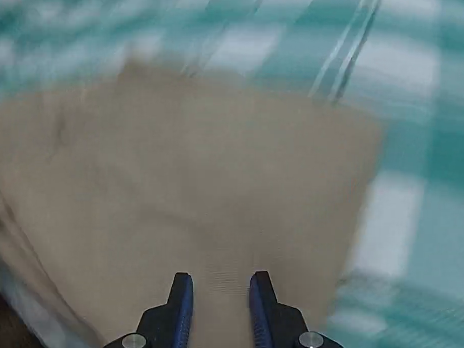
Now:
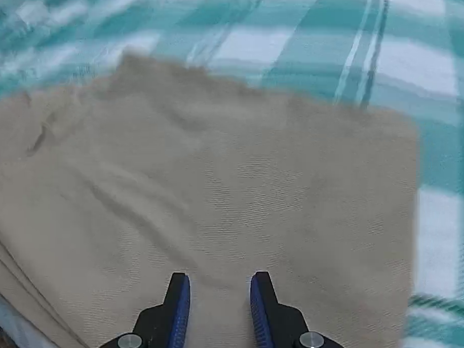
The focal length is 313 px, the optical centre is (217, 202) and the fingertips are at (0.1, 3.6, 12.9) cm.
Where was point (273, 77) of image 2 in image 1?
[261, 73]
